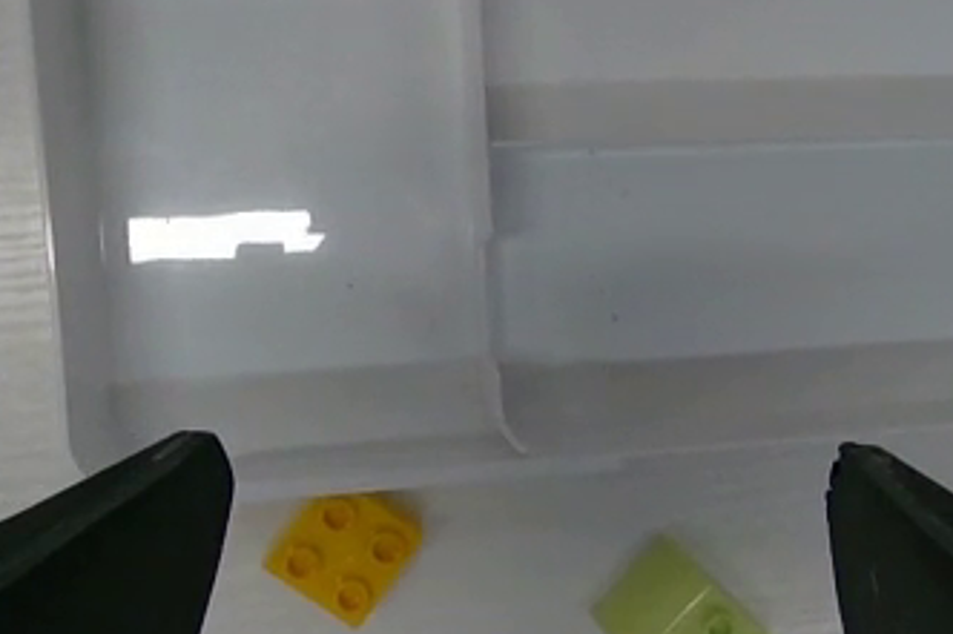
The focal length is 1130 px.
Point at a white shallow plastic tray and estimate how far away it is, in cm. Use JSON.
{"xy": [589, 53], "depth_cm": 31.2}
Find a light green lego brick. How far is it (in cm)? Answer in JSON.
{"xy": [670, 615], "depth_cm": 32.0}
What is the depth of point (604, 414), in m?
0.324
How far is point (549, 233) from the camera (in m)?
0.315
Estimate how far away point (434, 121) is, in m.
0.308
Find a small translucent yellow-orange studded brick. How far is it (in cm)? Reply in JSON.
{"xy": [345, 549], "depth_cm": 30.1}
